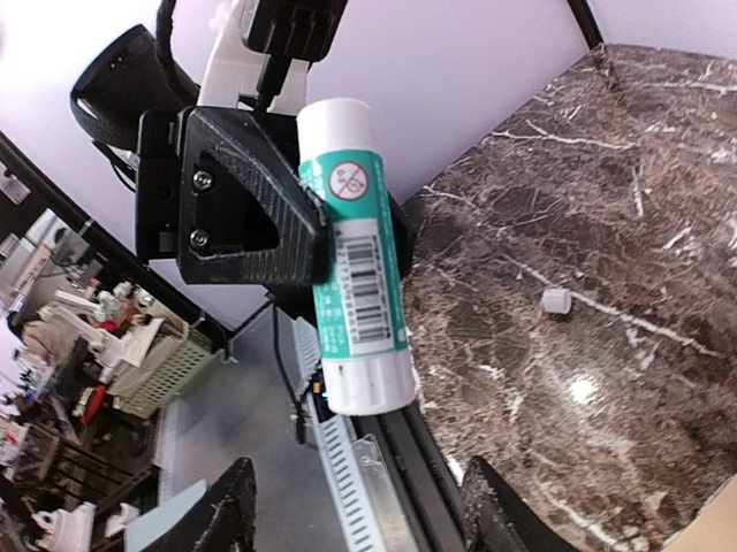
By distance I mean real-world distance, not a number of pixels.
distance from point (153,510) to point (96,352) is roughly 76.7 centimetres
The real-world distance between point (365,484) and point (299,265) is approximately 34.4 centimetres.
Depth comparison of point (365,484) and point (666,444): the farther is point (365,484).
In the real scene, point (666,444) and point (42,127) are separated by 89.3 centimetres, point to point.
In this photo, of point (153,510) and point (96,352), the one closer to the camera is point (153,510).
